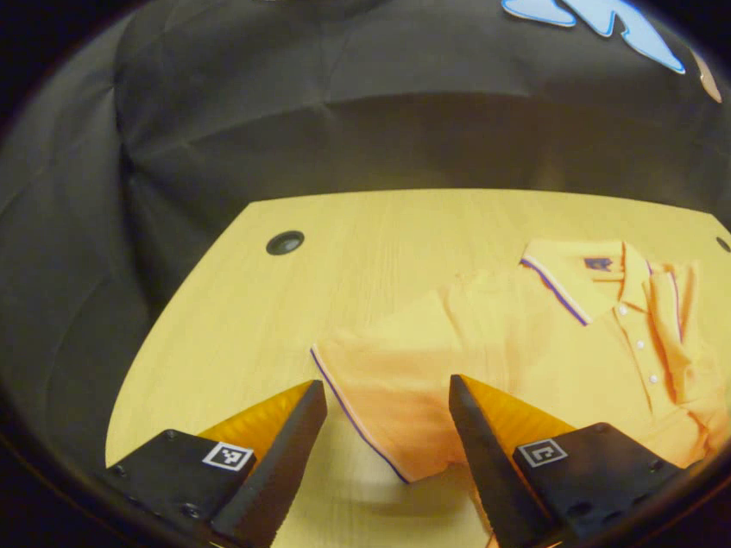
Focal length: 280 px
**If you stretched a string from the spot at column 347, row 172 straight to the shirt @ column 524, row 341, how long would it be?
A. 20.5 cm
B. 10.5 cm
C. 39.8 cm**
C.

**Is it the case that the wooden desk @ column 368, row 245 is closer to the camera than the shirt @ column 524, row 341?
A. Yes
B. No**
B.

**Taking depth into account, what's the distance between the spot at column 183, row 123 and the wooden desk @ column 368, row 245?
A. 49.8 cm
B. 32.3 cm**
A.

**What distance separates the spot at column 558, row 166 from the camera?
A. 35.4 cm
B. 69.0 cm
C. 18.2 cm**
A.

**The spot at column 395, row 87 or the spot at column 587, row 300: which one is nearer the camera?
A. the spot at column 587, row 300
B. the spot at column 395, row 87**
A.

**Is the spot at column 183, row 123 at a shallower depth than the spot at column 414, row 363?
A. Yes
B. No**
B.

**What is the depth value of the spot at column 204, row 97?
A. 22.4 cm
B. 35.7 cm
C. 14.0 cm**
B.

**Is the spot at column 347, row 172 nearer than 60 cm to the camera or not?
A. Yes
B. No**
A.

